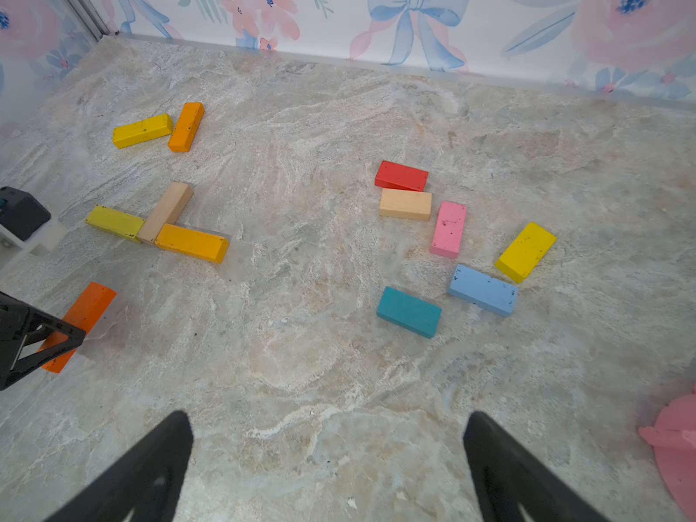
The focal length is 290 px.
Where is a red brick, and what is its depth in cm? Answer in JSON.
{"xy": [401, 175], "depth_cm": 37.2}
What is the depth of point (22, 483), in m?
0.287
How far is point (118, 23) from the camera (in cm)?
62.8
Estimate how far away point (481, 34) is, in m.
0.426
